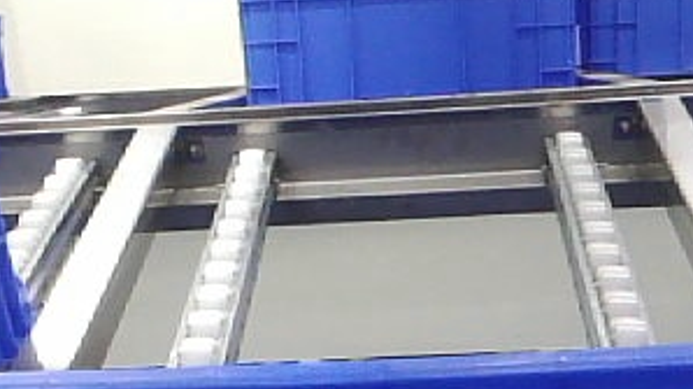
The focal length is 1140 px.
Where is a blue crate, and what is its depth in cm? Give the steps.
Pixel: (477, 26)
Edges: (246, 42), (573, 20)
Span in pixels = √((573 - 246)² + (42 - 20)²) = 328 px
Real span ≈ 42.0 cm
Depth = focal length × real span / span in pixels = 1140 × 42.0 / 328 = 146.0 cm
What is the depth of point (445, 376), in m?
0.447
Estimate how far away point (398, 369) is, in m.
0.452
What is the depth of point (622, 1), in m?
1.812
